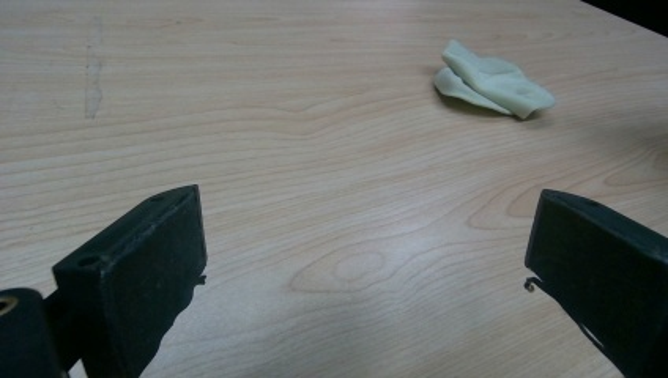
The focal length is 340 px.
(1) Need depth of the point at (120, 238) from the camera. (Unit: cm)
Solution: 6 cm
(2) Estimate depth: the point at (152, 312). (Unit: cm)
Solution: 7 cm
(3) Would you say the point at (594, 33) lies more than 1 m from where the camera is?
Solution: no
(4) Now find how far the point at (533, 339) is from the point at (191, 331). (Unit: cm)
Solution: 13 cm
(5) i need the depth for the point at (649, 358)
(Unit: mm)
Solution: 61 mm
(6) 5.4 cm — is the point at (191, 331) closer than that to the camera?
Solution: no
